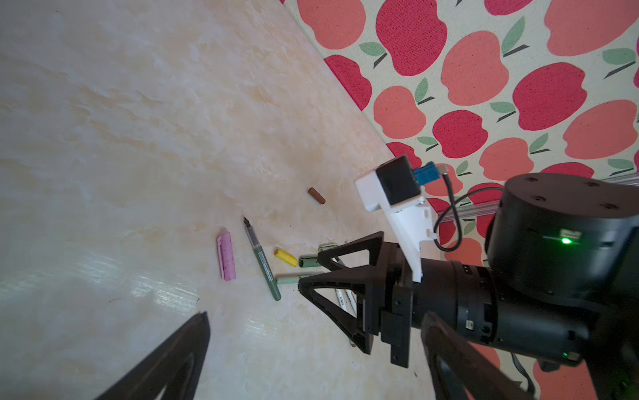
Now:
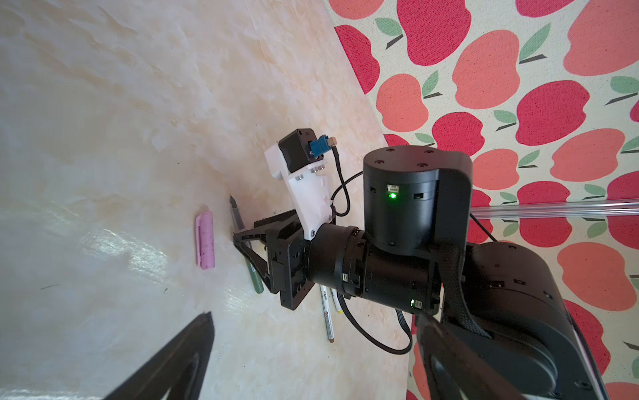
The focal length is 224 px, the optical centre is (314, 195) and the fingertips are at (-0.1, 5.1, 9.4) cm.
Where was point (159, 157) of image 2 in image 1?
[185, 193]
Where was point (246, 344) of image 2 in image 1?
[270, 347]
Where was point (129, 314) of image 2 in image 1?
[171, 321]
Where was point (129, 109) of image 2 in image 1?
[161, 160]
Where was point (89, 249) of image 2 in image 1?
[139, 271]
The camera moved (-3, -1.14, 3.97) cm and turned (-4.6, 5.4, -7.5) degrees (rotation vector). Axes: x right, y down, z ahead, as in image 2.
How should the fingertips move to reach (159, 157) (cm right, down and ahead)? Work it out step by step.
Match in image 1: (185, 193)
Lens distortion: small
Corrected for the turn = (185, 193) rotated by (4.6, -5.4, 7.5) degrees = (157, 155)
Parallax in x = 157 - 159 = -2 px, too small to triangulate
Depth: about 22.0 cm
Right of the camera: about -15.3 cm
Down from the camera: about -3.5 cm
From the fingertips = (right, down, depth) - fingertips = (-15.3, -3.5, 22.0) - (-0.1, 5.1, 9.4) = (-15.2, -8.6, 12.6) cm
Between the fingers? no
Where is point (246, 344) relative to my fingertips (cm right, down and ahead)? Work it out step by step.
Match in image 1: (270, 347)
Lens distortion: small
Corrected for the turn = (270, 347) rotated by (4.6, -5.4, 7.5) degrees = (232, 318)
Parallax in y = 318 - 344 = -26 px
Pixels from centre = 318 - 195 = 123 px
Depth = (focal length * move down - pixels from centre * move ahead) / parallax = (224 * (-1.14) - 123 * 3.97) / (-26) = (-255.36 - 488.31) / (-26) = -743.67 / (-26) = 28.6 cm
Right of the camera: about -8.7 cm
Down from the camera: about 17.8 cm
From the fingertips = (right, down, depth) - fingertips = (-8.7, 17.8, 28.6) - (-0.1, 5.1, 9.4) = (-8.6, 12.7, 19.2) cm
Between the fingers? no
